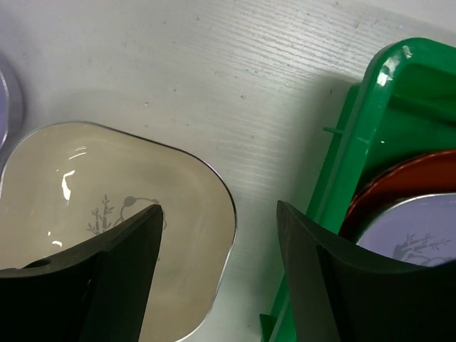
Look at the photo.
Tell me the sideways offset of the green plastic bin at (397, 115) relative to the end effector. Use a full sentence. Centering the tool tip on the green plastic bin calls for a sideways translation of 4.8 inches to the right.
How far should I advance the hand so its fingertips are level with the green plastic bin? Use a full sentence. The axial distance from the jaws to the green plastic bin is 2.9 inches.
